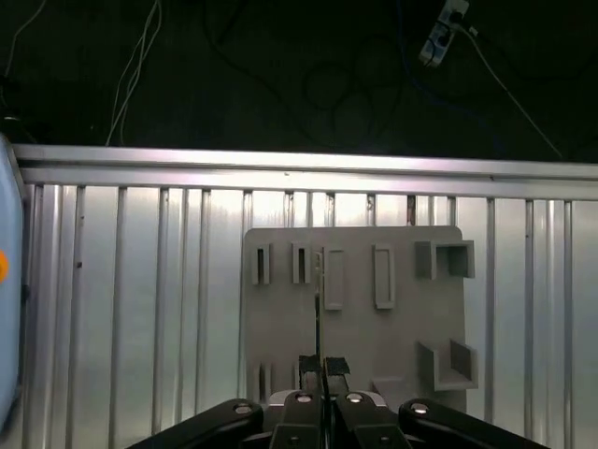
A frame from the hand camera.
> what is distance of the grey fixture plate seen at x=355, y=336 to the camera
Approximately 347 millimetres.
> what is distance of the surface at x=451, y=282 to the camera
Approximately 353 millimetres.
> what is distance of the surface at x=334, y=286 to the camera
Approximately 338 millimetres.
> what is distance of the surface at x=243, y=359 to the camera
Approximately 349 millimetres.
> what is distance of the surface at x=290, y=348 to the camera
Approximately 345 millimetres.
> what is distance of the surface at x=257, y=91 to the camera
Approximately 1199 millimetres.
